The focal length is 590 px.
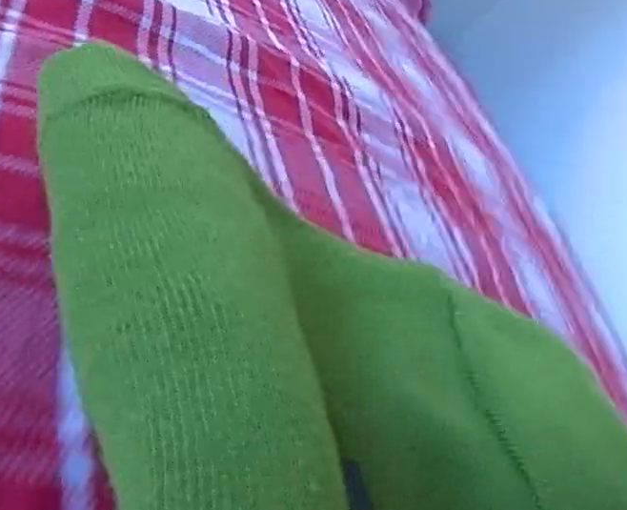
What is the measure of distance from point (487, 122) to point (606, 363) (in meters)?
0.409

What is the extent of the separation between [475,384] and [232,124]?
224 millimetres

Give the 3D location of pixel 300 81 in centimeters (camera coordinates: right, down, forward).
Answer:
(-0.8, -13.2, 43.2)

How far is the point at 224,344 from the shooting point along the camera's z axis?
10.0 cm

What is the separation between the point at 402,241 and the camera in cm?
38.2

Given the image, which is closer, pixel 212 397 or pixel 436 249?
pixel 212 397

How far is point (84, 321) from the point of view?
10.5 centimetres

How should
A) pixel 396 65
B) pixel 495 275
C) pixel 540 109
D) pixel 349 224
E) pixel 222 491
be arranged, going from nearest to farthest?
pixel 222 491 < pixel 349 224 < pixel 495 275 < pixel 396 65 < pixel 540 109

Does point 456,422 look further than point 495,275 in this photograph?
No

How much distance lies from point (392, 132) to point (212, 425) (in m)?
0.430

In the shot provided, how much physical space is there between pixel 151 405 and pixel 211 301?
0.078 feet

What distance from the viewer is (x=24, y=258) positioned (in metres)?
0.186

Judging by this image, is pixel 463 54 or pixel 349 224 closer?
pixel 349 224

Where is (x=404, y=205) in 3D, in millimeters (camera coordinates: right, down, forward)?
(66, -36, 420)

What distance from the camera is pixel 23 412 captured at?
0.494ft

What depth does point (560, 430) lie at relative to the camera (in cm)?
15.5

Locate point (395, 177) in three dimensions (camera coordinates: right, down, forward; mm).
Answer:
(62, -59, 439)

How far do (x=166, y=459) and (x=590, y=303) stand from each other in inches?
24.93

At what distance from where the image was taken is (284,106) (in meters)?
0.398

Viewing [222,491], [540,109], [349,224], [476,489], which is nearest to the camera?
[222,491]

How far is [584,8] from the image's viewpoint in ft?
5.590

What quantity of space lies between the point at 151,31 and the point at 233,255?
27.9 centimetres

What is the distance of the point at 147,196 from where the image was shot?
13.0 cm
